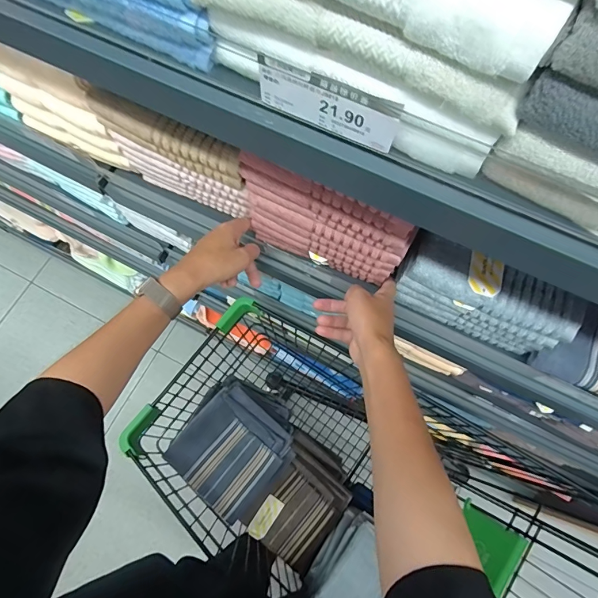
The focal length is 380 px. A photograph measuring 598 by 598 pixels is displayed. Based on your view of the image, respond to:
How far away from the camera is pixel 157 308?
41.9 cm

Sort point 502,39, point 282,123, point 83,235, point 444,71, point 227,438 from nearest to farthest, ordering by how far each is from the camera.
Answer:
point 502,39 → point 444,71 → point 282,123 → point 227,438 → point 83,235

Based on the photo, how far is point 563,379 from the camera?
1.514 ft

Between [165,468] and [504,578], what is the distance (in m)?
0.646

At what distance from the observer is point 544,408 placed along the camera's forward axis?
0.605m

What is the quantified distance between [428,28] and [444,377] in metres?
0.699

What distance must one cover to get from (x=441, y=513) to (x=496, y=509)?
637mm

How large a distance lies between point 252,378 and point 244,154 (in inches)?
28.28

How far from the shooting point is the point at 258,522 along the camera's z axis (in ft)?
2.624

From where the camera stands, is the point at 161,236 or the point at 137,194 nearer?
the point at 137,194

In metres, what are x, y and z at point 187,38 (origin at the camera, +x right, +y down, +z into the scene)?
(-0.078, -0.181, 0.274)

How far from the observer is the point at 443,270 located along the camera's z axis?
17.09 inches

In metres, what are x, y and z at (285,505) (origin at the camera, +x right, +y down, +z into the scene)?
(-0.029, 0.450, 0.818)

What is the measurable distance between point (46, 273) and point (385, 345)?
1.817 meters

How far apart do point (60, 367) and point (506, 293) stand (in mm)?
477

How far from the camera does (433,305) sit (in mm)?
482

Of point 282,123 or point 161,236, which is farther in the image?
point 161,236

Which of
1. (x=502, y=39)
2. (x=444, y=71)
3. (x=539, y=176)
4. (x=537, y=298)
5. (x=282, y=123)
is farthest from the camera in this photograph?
(x=537, y=298)

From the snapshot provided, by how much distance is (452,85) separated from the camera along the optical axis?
0.208 meters

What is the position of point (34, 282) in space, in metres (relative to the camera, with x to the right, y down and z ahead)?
(-1.153, -0.070, 1.683)

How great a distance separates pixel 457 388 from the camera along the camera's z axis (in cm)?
76.8

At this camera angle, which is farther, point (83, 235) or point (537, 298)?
point (83, 235)

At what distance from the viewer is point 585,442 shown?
71.4 centimetres
